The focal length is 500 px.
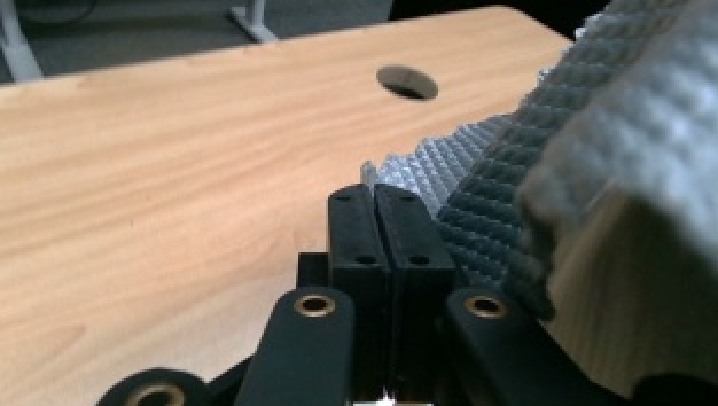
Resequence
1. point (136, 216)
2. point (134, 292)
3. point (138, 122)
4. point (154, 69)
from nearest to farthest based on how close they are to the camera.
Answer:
1. point (134, 292)
2. point (136, 216)
3. point (138, 122)
4. point (154, 69)

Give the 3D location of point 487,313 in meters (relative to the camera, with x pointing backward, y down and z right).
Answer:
(-0.071, 0.015, 0.018)

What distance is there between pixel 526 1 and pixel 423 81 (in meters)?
1.130

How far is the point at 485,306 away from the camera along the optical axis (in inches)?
2.89

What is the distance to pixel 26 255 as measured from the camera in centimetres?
20.2

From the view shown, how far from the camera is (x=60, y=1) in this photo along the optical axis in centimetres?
154.2

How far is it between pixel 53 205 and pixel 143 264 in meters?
0.056

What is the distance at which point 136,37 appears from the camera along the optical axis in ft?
4.920

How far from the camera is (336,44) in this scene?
407mm

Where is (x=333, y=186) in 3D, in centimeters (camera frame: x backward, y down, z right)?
(-28.2, -0.9, -1.5)

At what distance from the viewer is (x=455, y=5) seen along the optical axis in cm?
136.2

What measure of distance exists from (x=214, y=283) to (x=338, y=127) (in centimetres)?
14.6

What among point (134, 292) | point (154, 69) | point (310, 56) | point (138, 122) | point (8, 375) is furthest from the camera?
point (310, 56)

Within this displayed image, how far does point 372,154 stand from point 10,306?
206 mm

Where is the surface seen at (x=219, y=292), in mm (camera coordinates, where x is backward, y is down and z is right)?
(-215, 39, -62)

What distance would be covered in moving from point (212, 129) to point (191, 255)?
9.6cm

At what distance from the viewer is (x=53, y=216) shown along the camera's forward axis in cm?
21.9

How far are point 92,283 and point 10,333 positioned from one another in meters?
0.035

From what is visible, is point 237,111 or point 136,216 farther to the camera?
point 237,111

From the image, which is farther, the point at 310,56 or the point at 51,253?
the point at 310,56

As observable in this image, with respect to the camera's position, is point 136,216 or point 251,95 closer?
point 136,216

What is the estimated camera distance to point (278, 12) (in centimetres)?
189.2

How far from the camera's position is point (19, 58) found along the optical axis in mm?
1218
